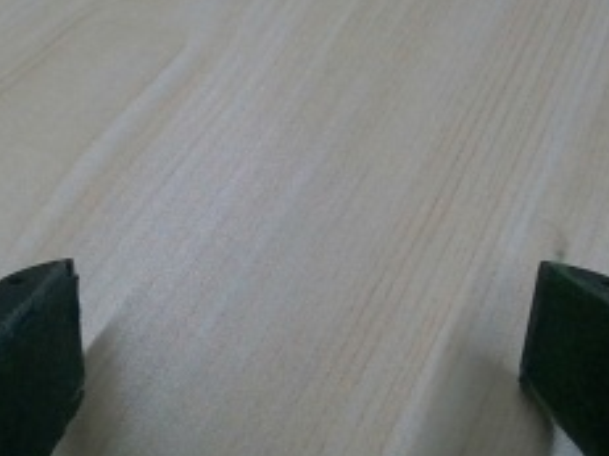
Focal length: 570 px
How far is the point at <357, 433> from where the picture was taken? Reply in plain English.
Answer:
From the viewpoint of this photo, the point at <357, 433> is 97 mm away.
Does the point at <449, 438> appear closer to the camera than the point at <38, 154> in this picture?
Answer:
Yes
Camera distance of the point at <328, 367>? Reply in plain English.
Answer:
The camera depth at the point at <328, 367> is 103 mm.
